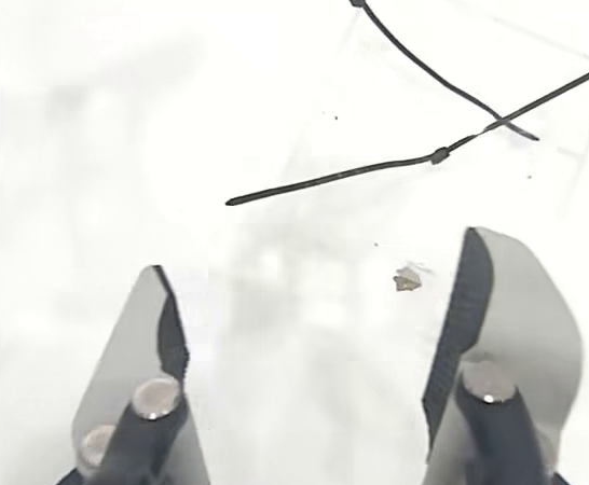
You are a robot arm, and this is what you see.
From where this photo was taken, how far away is point (586, 364) (centimetres)? Number only.
Answer:
21.4
What's the depth to point (330, 77) (centimetres)? Number only.
Answer:
22.7
Would you say point (492, 425) is behind point (514, 24), depth-wise, from the camera's view? (Y/N)
Answer:
N
Distance, point (36, 278) to point (492, 425) (centimetres)? Number only.
Answer:
20.4
For this image, determine the depth of point (36, 278). Measure in centimetres. Number only.
Answer:
22.6
